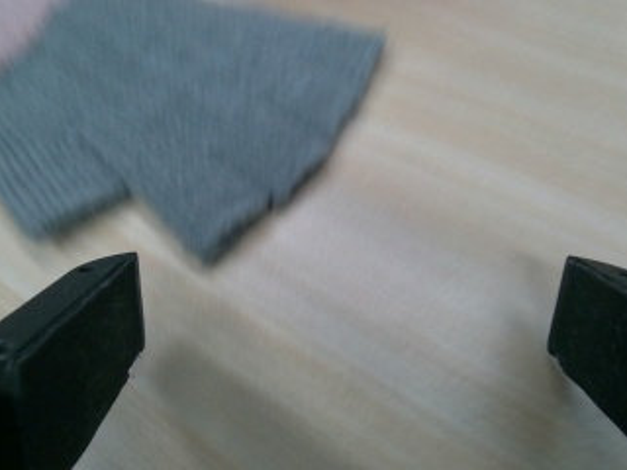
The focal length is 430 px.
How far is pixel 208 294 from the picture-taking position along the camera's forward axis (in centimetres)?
11.4

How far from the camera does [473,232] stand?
0.399 ft

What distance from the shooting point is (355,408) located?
99 millimetres

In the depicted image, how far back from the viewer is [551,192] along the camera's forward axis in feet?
0.42

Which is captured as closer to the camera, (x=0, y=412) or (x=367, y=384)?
(x=0, y=412)

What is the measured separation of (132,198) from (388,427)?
9.8cm

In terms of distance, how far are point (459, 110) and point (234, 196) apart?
0.267 feet

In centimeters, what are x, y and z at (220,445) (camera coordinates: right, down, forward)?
(-2.1, 4.8, 9.6)

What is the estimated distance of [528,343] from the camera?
0.11 metres

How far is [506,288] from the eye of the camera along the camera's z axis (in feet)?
0.37

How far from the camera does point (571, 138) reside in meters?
0.14

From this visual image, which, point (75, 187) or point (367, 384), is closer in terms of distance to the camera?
point (367, 384)

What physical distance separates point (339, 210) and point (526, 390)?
66mm

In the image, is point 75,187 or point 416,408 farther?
point 75,187

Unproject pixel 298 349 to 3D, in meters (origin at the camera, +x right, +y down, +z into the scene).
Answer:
(-0.004, 0.029, 0.106)

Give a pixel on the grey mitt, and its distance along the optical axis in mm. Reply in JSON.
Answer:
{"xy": [183, 126], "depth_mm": 145}

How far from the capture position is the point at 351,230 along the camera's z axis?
123 millimetres

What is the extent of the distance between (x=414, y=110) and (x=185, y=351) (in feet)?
0.35
